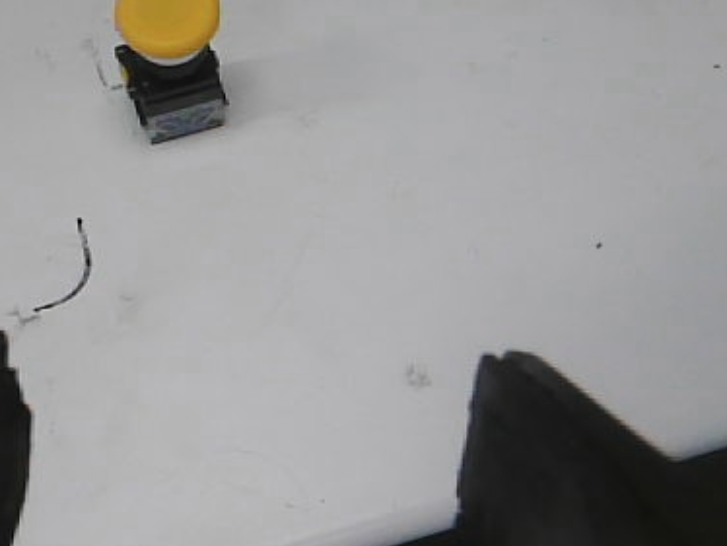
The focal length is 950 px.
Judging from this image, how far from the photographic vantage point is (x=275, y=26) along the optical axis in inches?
16.33

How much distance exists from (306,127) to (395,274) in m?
0.074

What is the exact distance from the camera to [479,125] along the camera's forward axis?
411 mm

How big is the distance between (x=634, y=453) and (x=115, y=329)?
0.971ft

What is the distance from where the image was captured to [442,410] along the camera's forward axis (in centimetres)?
37.0

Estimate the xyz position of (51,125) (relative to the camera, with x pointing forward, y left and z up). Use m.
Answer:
(0.386, 0.131, 0.062)

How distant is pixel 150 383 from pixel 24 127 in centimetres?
12.2

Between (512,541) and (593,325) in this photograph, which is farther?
(593,325)

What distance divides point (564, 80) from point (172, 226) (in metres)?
0.183

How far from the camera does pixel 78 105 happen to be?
39.1 cm

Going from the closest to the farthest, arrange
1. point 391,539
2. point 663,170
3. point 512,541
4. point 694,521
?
point 694,521 → point 512,541 → point 391,539 → point 663,170

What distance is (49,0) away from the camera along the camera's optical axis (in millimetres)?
405

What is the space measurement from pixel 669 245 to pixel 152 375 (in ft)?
0.702

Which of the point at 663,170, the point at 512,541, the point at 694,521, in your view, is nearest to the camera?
the point at 694,521

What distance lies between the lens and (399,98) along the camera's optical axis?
41.1 centimetres

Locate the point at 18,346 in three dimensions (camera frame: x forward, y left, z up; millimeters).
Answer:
(355, 131, -28)

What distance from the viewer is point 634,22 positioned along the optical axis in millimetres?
437

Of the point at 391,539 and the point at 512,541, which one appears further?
the point at 391,539

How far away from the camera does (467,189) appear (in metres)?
0.401

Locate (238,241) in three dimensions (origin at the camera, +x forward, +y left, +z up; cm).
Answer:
(38.1, 5.0, 1.2)

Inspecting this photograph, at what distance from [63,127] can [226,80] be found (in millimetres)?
72

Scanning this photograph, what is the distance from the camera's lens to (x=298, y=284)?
1.240 ft

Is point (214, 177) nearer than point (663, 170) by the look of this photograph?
Yes
